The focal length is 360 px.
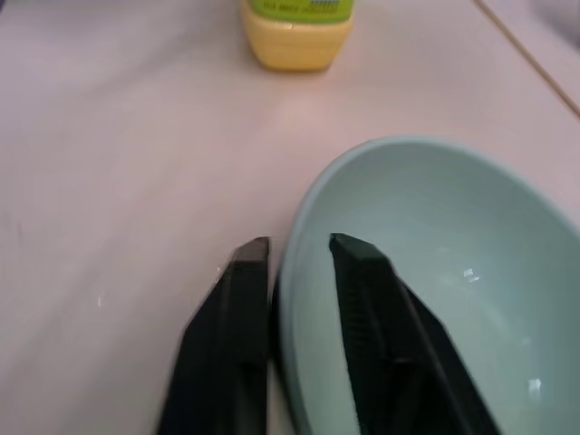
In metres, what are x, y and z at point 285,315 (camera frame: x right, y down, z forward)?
(0.000, 0.021, 0.076)

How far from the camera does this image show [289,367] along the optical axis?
0.071 meters

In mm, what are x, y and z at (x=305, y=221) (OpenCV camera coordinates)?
(5, 1, 94)

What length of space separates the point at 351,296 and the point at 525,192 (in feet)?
0.320

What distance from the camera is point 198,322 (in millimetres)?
66

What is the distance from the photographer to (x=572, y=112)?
241 millimetres

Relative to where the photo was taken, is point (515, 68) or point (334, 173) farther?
point (515, 68)

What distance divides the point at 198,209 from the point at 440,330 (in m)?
0.106

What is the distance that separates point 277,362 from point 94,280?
85 millimetres

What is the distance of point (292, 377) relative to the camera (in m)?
0.070

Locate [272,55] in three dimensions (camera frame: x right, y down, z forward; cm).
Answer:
(-0.7, -8.4, 18.4)

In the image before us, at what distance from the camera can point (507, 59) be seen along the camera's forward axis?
10.47 inches

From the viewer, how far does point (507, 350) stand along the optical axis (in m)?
0.140

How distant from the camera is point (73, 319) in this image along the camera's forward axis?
0.387 feet

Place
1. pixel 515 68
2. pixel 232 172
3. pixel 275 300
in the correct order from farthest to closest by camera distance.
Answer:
pixel 515 68, pixel 232 172, pixel 275 300

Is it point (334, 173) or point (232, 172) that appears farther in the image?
point (232, 172)

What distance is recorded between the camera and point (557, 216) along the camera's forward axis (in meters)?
0.130

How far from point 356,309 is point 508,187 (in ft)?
0.318

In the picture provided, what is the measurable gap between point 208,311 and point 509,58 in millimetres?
305

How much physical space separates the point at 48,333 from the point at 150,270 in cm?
3.7

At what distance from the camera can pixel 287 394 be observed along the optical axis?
69 millimetres

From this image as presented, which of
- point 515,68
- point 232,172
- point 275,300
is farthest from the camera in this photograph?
point 515,68

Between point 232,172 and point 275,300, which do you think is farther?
point 232,172
